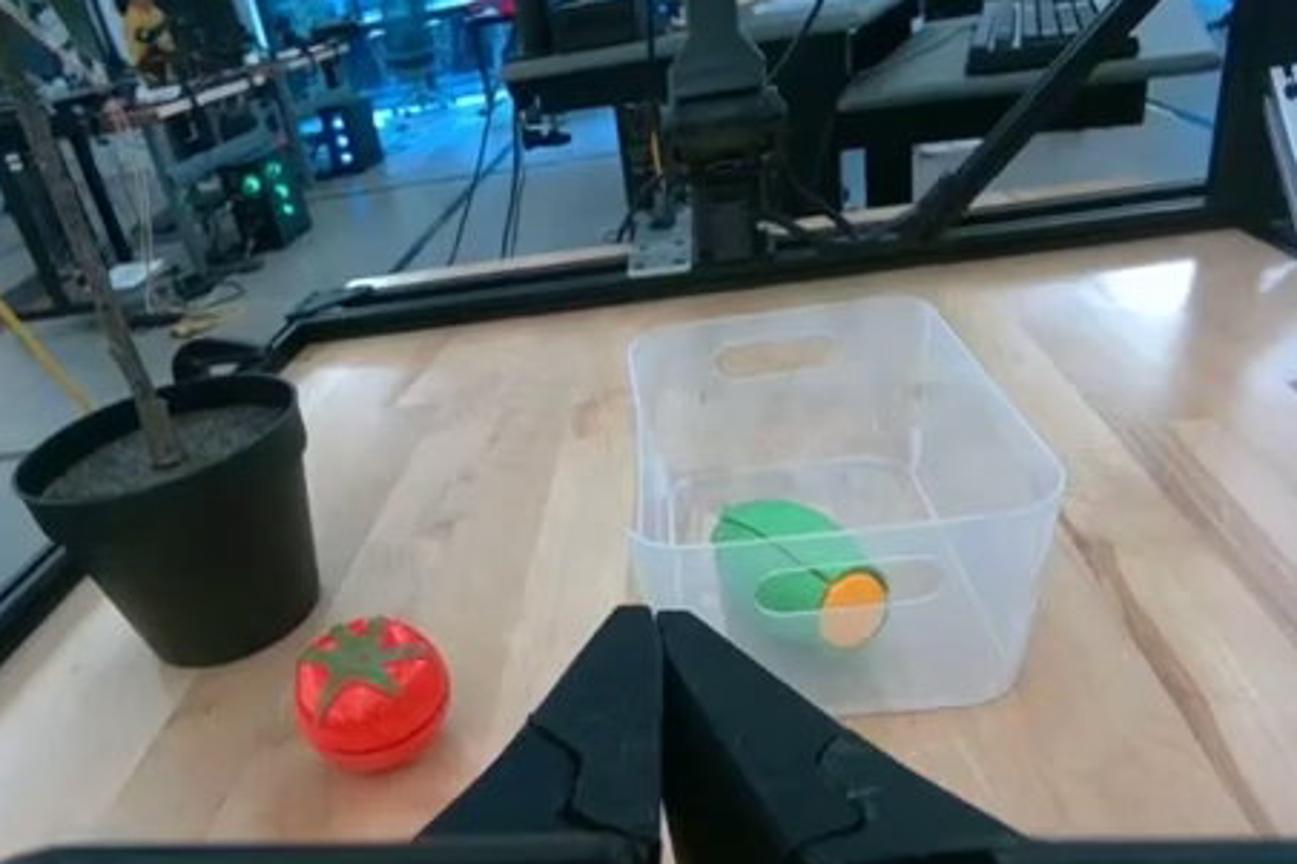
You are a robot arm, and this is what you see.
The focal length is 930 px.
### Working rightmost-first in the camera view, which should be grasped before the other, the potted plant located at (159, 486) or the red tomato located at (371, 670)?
the red tomato

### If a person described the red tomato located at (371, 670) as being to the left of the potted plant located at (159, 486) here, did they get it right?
no

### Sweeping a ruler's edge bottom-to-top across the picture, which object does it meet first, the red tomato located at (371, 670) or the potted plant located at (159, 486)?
the red tomato

